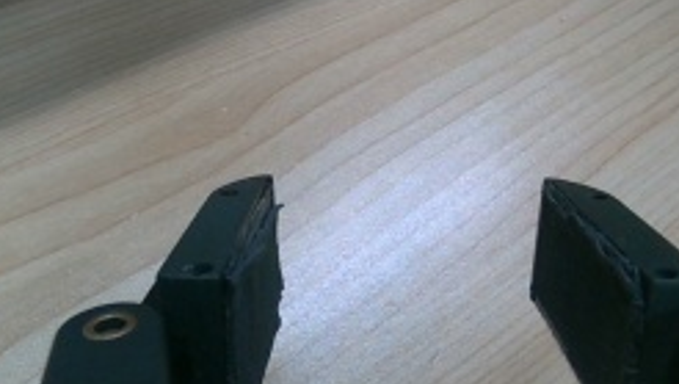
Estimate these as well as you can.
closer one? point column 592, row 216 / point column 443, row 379 point column 592, row 216
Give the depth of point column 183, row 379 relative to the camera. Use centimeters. 7.9
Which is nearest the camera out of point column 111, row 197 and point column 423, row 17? point column 111, row 197
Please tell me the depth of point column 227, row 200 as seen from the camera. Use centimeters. 9.8
